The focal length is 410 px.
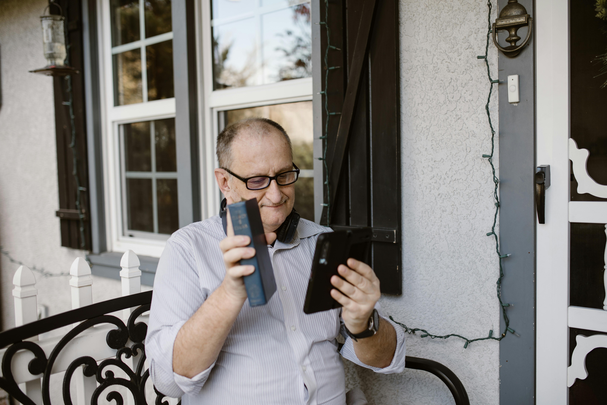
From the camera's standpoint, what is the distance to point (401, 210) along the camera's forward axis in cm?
175

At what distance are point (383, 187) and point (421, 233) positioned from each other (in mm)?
249

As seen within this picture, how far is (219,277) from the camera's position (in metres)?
1.25

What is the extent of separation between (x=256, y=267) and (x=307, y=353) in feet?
1.65

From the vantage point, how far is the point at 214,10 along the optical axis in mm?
2539

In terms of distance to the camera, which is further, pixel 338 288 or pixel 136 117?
pixel 136 117

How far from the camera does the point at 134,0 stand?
2.89m

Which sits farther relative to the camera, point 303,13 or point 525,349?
point 303,13

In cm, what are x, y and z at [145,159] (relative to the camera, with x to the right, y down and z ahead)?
(-116, -32, 299)

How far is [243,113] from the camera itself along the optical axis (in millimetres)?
2502

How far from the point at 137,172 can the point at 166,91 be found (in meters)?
0.66

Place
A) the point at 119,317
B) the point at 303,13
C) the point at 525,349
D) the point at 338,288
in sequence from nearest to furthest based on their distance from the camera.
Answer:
1. the point at 338,288
2. the point at 525,349
3. the point at 303,13
4. the point at 119,317

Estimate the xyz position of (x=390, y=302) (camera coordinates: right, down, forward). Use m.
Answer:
(0.39, 0.44, 1.81)

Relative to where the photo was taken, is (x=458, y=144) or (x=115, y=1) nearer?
(x=458, y=144)

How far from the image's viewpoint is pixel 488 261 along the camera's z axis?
1567mm

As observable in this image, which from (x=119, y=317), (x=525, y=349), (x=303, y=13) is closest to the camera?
(x=525, y=349)

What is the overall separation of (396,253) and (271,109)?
117cm

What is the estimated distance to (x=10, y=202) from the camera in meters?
3.64

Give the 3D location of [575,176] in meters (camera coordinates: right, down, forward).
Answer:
(0.96, -0.09, 1.43)

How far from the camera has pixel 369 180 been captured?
1789mm

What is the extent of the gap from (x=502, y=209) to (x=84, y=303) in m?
1.57

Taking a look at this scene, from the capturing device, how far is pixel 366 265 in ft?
3.29

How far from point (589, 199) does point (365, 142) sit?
846 mm
